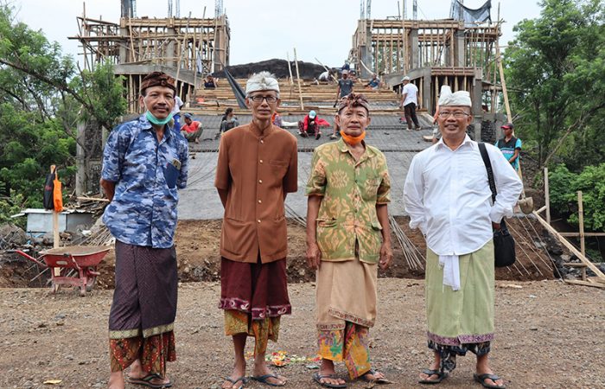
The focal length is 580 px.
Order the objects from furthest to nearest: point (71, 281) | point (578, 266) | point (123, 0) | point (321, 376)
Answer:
point (123, 0) → point (578, 266) → point (71, 281) → point (321, 376)

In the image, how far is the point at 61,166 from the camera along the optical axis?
19.3 metres

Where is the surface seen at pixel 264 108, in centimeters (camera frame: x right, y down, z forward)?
(-23, -53, 357)

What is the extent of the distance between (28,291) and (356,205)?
19.6 ft

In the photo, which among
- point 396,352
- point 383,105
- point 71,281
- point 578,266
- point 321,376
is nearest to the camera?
point 321,376

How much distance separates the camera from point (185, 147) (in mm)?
3719

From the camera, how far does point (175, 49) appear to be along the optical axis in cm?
2516

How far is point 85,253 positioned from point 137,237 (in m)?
4.32

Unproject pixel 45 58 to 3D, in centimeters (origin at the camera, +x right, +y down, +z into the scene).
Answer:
(-741, -392, 1661)

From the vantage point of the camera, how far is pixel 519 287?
8.16 metres

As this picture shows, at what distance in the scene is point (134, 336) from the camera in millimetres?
3293

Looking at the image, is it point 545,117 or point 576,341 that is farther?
point 545,117

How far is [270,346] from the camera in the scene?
4.60 m

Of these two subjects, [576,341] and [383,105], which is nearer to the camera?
[576,341]

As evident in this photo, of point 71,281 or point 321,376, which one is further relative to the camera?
point 71,281

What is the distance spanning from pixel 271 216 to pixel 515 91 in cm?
1909

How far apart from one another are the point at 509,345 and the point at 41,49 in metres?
16.8

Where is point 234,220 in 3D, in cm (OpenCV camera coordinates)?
(-41, 16, 351)

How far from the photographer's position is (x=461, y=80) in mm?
20328

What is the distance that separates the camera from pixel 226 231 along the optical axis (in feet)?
11.6

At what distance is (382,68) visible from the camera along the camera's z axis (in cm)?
3431

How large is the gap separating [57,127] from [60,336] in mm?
17606

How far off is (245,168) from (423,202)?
47.0 inches
